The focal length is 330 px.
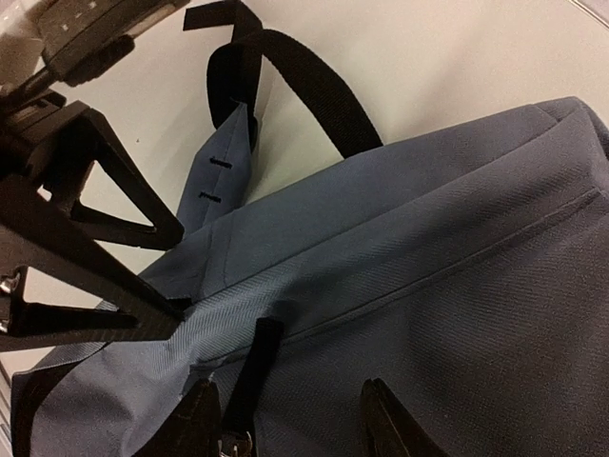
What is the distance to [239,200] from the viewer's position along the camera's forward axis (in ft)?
0.73

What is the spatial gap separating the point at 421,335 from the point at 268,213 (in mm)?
83

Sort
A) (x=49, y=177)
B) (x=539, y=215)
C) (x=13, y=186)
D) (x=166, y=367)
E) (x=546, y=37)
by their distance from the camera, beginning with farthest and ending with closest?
(x=546, y=37), (x=166, y=367), (x=49, y=177), (x=539, y=215), (x=13, y=186)

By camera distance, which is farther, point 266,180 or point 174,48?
point 174,48

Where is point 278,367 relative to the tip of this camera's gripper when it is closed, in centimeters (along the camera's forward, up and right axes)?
(2.7, -0.3, -1.0)

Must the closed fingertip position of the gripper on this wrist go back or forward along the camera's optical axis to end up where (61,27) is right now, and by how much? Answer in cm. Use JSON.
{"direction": "back", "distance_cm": 3.2}

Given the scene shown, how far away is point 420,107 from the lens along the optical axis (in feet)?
0.69

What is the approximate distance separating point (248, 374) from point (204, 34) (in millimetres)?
286

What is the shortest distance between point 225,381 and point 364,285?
0.07m

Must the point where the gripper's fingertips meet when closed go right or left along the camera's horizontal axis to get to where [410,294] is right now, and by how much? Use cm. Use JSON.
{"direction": "right", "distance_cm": 3.9}

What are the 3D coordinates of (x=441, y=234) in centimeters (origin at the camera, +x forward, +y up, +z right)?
(11.1, -0.2, 5.2)

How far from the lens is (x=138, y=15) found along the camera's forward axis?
0.07 metres

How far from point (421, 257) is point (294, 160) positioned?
0.434 ft

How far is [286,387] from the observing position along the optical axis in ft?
0.38

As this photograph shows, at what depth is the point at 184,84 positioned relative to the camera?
0.26 meters

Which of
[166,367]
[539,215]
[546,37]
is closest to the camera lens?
[539,215]

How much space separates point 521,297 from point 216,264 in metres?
0.12

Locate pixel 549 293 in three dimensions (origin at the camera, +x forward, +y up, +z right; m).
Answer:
(0.087, -0.022, 0.086)

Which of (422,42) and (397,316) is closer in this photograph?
(397,316)

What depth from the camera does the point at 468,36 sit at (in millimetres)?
210

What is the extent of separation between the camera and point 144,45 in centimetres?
27.7

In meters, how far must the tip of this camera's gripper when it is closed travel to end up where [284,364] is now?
0.03

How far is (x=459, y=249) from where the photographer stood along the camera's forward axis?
11.0cm

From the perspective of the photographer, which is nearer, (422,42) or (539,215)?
(539,215)

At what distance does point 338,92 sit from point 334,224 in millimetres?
84

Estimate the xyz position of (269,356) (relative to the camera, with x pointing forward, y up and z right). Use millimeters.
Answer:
(121, -49, -11)

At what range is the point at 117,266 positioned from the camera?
0.10m
